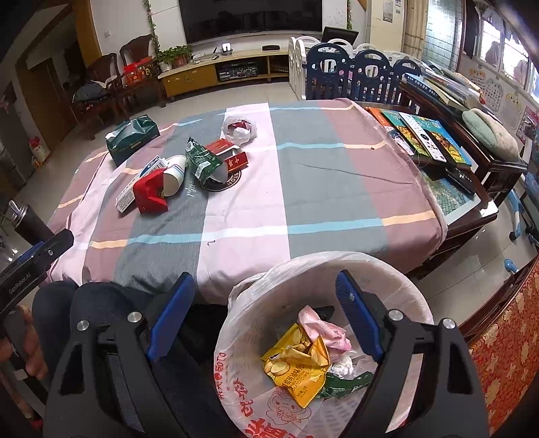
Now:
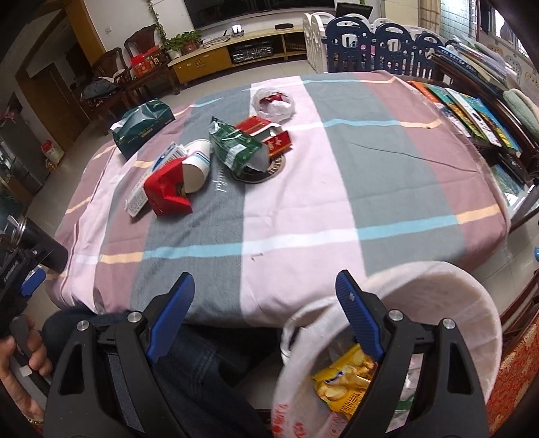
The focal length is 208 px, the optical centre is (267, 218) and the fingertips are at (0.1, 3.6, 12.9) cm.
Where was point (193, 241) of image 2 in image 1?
[167, 231]
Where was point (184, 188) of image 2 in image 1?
[163, 192]
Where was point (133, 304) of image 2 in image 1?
[116, 278]
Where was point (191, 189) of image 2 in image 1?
[169, 193]
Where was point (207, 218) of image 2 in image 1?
[178, 215]
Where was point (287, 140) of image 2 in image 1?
[244, 159]
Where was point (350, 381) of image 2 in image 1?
[288, 355]
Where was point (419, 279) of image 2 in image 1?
[333, 264]
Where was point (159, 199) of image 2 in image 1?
[144, 199]
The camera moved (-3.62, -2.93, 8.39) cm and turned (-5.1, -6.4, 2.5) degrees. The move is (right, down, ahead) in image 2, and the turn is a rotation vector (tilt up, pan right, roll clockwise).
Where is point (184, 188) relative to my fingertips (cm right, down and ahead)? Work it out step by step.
Match in image 1: (163, 192)
Lens distortion: small
With the camera's turn undone = (163, 192) rotated by (5.1, 6.4, -2.5) degrees = (188, 179)
Shift in y = 179 - 188 = -9 px, too small to triangulate
Estimated depth ~ 27.5 cm
Right of the camera ~ -11.7 cm
Down from the camera ~ -4.2 cm
Offset = (right, down, depth) - fingertips = (-11.7, -4.2, 27.5) - (0.1, 3.6, 12.9) = (-11.8, -7.8, 14.6) cm
Between the fingers? no
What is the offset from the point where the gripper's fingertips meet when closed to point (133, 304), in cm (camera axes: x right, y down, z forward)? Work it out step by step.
Match in image 1: (116, 278)
Lens distortion: noticeable, but triangulation still works here
With the camera's turn undone = (116, 278) rotated by (5.1, 6.4, -2.5) degrees = (154, 260)
Shift in y = 260 - 304 = -44 px
Pixels from centre = 260 - 218 = 42 px
Depth = (focal length * move down - pixels from centre * move ahead) / shift = (208 * (-2.93) - 42 * 8.39) / (-44) = (-609.44 - 352.38) / (-44) = -961.82 / (-44) = 21.9 cm
Right of the camera ~ -17.9 cm
Down from the camera ~ 11.6 cm
Offset = (right, down, depth) - fingertips = (-17.9, 11.6, 21.9) - (0.1, 3.6, 12.9) = (-18.0, 8.0, 9.0) cm
Between the fingers? no
